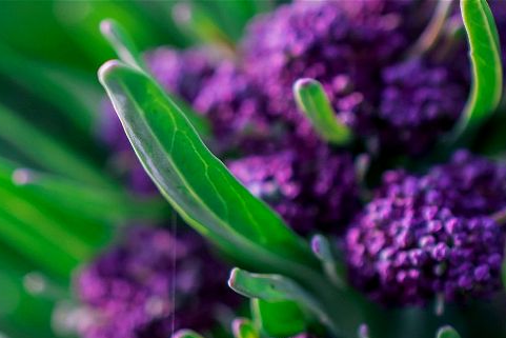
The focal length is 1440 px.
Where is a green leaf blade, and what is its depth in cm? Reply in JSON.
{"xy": [200, 177], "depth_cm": 12.5}
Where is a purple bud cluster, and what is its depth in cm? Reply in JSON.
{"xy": [432, 235], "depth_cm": 12.7}
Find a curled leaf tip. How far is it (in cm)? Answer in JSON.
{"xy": [320, 112], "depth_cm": 13.3}
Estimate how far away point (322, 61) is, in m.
0.140
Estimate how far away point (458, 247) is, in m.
0.126
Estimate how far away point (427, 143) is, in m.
0.139
